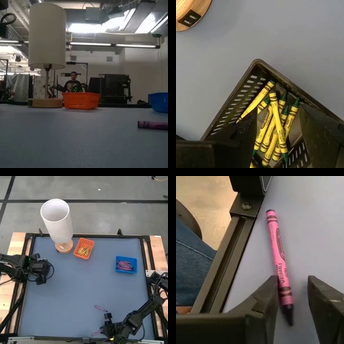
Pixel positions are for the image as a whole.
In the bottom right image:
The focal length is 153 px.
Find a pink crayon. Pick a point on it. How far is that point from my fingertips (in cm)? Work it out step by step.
Where the fingertips would meet: at (292, 285), depth: about 10.9 cm
Pink crayon: at (278, 250), depth: about 11.4 cm
Ahead = object depth - fingertip depth = 11.4 - 10.9 = 0.5 cm
Right of the fingertips: about -1.0 cm
Down from the fingertips: about -2.6 cm
Distance = sqrt(ahead^2 + right^2 + down^2) = sqrt(0.5^2 + (-1.0)^2 + (-2.6)^2) = 2.8 cm
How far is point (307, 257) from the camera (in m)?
0.120
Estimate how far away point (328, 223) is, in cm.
13.5
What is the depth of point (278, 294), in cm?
10.5
